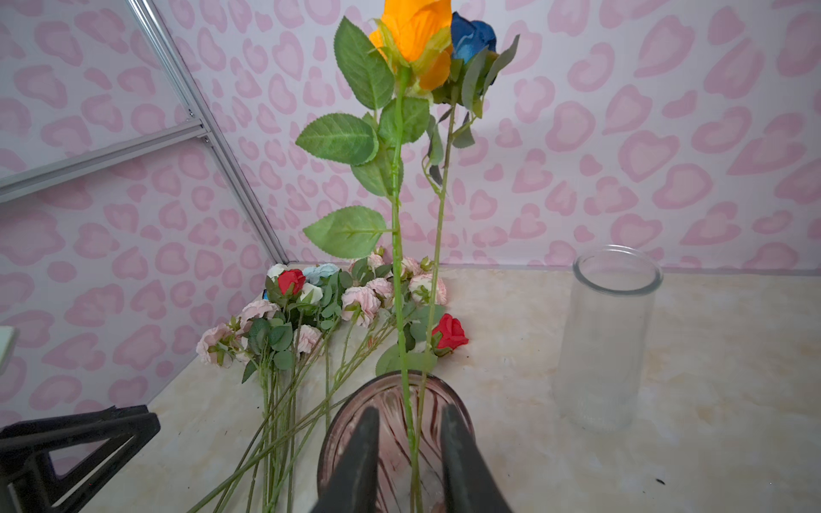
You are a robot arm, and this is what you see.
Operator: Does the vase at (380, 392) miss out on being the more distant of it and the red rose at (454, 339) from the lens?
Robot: yes
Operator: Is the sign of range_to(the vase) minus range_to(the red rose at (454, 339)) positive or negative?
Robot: negative
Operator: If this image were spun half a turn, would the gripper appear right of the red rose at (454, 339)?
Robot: yes
